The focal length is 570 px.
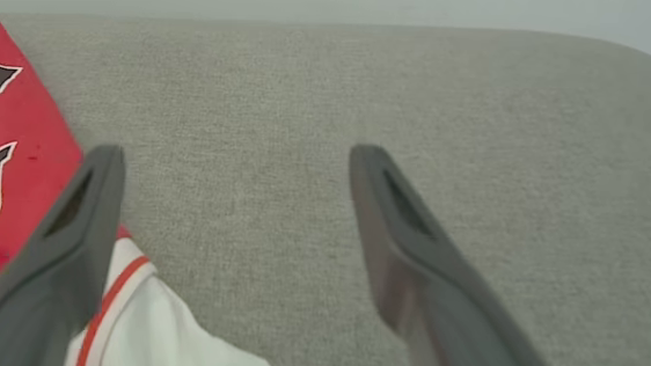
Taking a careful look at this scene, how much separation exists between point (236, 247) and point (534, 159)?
6.81 inches

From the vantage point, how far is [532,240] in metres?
0.277

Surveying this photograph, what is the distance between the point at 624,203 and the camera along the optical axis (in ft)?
1.006

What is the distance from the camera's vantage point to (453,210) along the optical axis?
28.4 centimetres

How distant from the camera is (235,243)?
0.248 m

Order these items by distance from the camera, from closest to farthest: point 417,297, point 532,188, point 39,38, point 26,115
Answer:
point 417,297
point 26,115
point 532,188
point 39,38

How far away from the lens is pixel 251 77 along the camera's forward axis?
361mm

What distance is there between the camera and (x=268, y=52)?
1.297 feet

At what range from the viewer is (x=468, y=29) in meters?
0.472

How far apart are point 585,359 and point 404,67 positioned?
0.216m

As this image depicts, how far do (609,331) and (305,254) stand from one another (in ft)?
0.401

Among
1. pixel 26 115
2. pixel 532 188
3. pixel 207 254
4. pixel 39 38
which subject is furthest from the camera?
pixel 39 38

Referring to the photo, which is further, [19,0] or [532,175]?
[19,0]

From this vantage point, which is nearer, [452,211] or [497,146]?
[452,211]

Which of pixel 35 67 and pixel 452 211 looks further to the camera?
pixel 35 67

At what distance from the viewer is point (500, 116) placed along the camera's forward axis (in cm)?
35.4

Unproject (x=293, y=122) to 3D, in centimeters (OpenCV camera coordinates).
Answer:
(-1.9, -3.5, 32.3)

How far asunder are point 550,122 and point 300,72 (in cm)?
15.3

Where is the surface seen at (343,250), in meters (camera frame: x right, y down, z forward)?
(0.007, 0.029, 0.254)

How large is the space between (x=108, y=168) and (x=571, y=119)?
32.8 centimetres

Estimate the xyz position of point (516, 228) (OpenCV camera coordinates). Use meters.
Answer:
(0.086, 0.020, 0.281)

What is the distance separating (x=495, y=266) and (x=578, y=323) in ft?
0.120

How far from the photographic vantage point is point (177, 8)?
61.5cm
